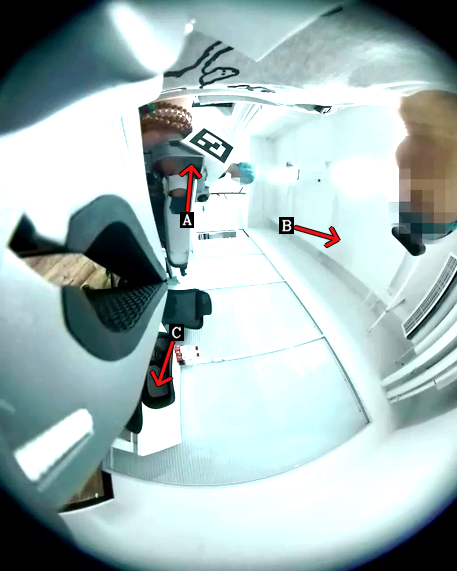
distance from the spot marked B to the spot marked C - 2803 mm.
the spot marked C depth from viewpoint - 390 mm.
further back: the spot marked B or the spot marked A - The spot marked B.
